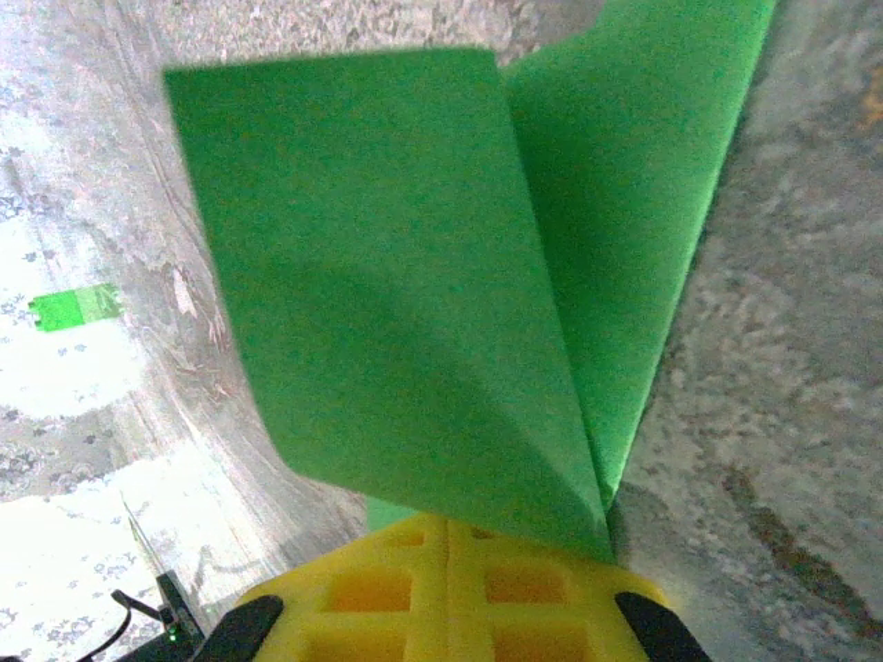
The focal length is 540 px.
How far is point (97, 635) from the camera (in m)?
0.694
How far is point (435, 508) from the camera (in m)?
0.072
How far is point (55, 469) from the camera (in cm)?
64.5
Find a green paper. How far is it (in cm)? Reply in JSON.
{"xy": [360, 186], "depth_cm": 5.5}
